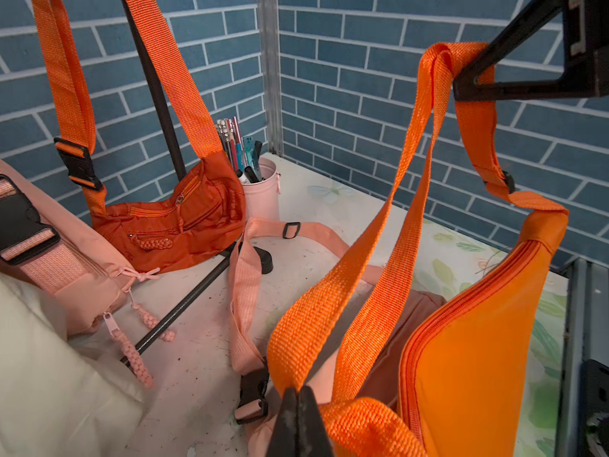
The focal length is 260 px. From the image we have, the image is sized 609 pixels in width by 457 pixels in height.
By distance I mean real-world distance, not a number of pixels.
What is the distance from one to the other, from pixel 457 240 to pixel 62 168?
716 mm

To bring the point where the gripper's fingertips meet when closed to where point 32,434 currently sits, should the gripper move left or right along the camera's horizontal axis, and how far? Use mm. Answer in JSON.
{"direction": "left", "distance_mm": 163}

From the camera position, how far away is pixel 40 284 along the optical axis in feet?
0.795

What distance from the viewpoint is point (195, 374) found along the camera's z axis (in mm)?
312

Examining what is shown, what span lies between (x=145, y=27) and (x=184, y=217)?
0.791 feet

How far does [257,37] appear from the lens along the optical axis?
63.1 cm

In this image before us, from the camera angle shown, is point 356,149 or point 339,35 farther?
point 356,149

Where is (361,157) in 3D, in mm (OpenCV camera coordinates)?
(140, -163, 652)

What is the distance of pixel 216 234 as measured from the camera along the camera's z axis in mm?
396

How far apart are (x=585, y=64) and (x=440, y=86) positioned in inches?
2.65

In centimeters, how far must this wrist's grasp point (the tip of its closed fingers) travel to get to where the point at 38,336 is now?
17.9

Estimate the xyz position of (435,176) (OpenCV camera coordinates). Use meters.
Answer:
(0.280, -0.101, 0.564)

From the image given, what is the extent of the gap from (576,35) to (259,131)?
685 mm

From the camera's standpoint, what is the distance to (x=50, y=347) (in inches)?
6.23

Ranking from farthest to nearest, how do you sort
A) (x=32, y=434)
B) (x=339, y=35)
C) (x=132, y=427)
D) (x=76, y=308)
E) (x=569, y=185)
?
(x=339, y=35)
(x=569, y=185)
(x=76, y=308)
(x=132, y=427)
(x=32, y=434)

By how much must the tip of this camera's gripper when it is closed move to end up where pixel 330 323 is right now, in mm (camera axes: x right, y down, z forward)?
(13, -21, 7)

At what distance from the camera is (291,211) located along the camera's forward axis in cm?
54.4

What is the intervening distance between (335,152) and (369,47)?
0.224 m

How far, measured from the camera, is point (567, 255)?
48.6 centimetres

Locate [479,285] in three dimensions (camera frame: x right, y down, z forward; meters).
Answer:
(0.142, 0.044, 0.210)

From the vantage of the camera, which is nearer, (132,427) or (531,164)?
(132,427)

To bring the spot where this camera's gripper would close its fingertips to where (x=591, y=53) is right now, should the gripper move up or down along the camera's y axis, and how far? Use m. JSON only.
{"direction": "up", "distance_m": 0.140}

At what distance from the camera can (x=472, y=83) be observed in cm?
18.8

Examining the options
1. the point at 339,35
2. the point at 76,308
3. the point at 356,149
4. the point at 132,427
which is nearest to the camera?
the point at 132,427

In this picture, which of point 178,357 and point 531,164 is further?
point 531,164

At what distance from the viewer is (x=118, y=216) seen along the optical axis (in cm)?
41.2

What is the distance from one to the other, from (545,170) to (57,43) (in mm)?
698
